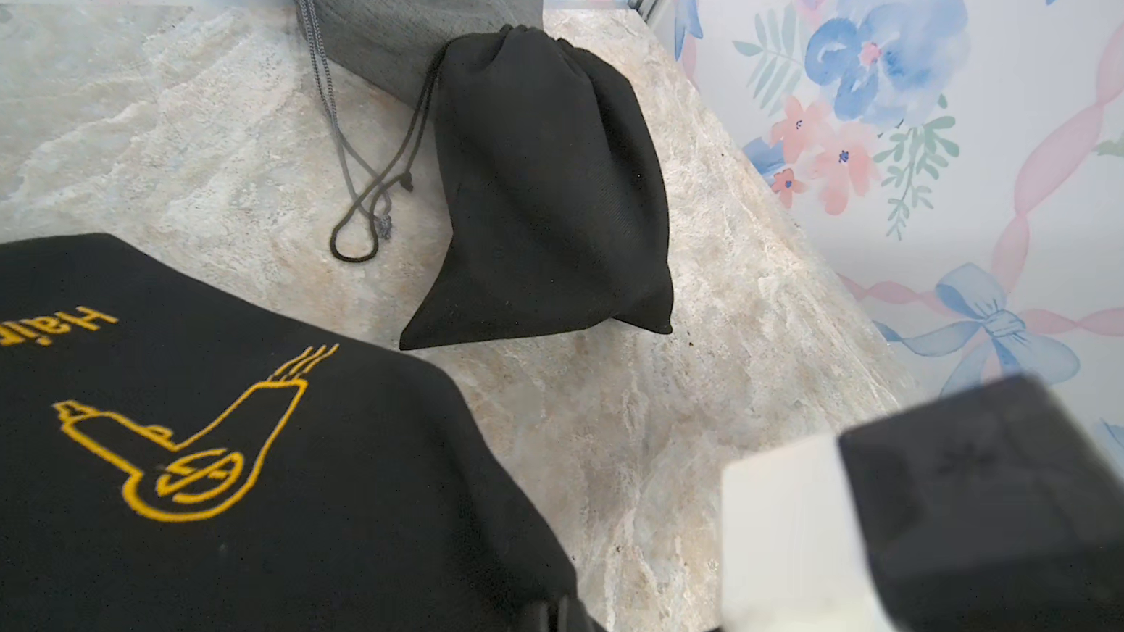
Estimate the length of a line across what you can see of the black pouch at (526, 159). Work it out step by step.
Physical size: about 17.5 cm
Endpoints: (519, 27), (537, 335)
Apparent size = sqrt((537 - 519)^2 + (335 - 27)^2) = 309 px
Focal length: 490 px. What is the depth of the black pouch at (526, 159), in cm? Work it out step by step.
Depth = focal length * physical size / apparent size = 490 * 17.5 / 309 = 27.8 cm
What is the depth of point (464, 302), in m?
0.283
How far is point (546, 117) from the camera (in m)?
0.280
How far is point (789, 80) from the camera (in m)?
0.596
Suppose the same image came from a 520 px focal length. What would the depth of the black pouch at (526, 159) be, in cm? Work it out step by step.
Depth = focal length * physical size / apparent size = 520 * 17.5 / 309 = 29.4 cm
